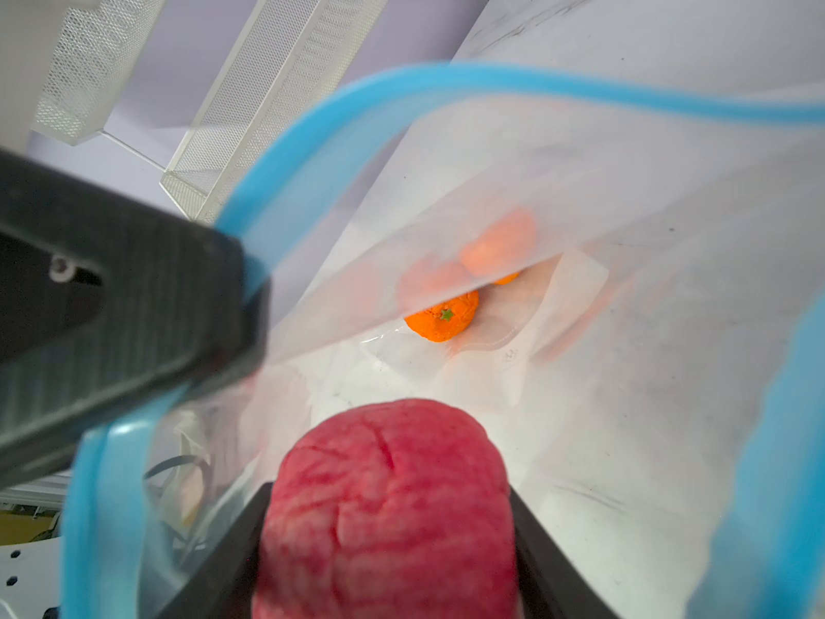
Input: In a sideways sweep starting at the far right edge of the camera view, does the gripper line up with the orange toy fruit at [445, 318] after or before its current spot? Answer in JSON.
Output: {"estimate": "before"}
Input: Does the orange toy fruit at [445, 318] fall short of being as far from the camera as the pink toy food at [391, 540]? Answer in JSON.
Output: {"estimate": "no"}
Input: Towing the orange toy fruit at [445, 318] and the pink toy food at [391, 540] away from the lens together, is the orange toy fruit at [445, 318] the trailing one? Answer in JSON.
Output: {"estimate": "no"}
